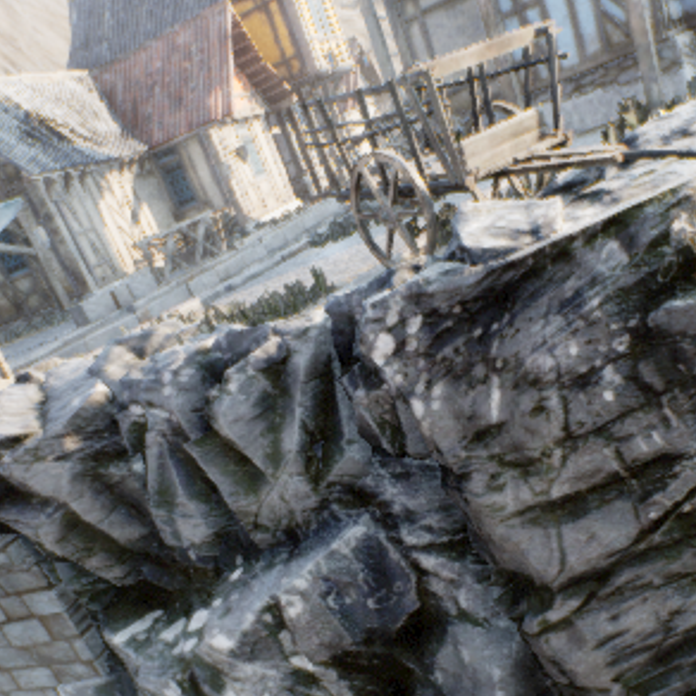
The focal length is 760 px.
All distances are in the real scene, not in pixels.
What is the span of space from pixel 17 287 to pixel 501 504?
19251 mm

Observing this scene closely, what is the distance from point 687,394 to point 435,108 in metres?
3.16

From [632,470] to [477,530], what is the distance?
1.37 m

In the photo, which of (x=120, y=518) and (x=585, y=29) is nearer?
(x=120, y=518)

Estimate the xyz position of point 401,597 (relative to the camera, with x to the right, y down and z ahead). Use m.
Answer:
(0.48, 2.28, 6.59)

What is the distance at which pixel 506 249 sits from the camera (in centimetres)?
599

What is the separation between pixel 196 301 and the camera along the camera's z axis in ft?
38.9

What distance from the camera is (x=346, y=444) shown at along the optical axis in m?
6.70

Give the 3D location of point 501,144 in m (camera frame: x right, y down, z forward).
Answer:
(1.42, -1.79, 7.36)

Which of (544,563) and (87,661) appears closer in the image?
(544,563)

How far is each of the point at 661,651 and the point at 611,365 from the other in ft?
8.54

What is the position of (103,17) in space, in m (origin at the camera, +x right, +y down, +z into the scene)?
(-8.96, -11.77, 30.99)

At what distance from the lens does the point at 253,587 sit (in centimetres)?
706

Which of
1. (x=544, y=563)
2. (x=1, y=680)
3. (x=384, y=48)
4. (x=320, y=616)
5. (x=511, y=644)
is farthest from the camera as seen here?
(x=384, y=48)

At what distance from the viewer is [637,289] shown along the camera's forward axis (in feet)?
18.1

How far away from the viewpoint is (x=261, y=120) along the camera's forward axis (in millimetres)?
27494

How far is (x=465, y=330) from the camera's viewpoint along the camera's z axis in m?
5.99

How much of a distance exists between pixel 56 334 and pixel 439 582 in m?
13.6

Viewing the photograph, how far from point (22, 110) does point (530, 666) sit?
21.6m

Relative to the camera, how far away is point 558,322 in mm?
5623

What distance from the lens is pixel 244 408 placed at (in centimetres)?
692

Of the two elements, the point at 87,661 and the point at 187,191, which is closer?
the point at 87,661

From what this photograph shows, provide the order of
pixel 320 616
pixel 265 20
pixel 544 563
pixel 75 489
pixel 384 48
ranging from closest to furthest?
pixel 544 563 → pixel 320 616 → pixel 75 489 → pixel 384 48 → pixel 265 20
